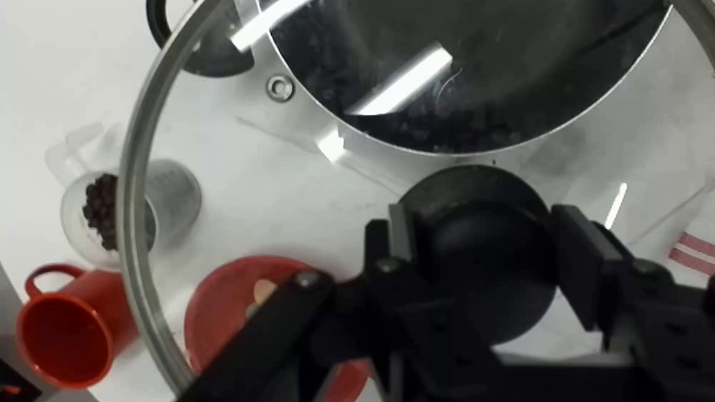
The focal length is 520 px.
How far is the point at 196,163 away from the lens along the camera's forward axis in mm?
498

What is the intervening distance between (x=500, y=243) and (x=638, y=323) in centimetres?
5.8

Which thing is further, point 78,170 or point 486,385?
point 78,170

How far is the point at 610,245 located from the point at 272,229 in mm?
392

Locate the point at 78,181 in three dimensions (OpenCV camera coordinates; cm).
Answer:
(-22.0, -1.6, 42.7)

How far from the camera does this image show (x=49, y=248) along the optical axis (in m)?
0.560

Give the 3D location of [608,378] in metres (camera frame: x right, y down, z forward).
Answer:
(0.045, 0.032, 0.093)

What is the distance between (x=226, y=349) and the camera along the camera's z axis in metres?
0.099

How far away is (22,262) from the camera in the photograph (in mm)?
571

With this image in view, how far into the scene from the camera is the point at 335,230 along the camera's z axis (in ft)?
1.598

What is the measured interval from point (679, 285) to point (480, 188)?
0.204 feet

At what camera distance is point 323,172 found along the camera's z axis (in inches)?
18.64

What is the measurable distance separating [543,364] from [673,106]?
37.2 centimetres

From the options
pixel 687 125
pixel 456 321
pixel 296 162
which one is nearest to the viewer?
pixel 456 321

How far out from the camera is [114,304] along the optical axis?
17.97 inches

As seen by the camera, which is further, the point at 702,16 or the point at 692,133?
the point at 692,133

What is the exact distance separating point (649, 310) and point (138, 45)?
48.1cm

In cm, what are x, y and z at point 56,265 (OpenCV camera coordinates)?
(-29.8, 6.4, 54.1)

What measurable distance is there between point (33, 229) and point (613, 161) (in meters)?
0.559

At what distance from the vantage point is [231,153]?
488 mm

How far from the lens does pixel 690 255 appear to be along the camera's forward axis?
416 mm

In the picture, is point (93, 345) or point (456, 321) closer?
point (456, 321)

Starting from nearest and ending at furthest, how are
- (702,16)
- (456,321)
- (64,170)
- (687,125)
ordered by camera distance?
(456,321) → (702,16) → (687,125) → (64,170)
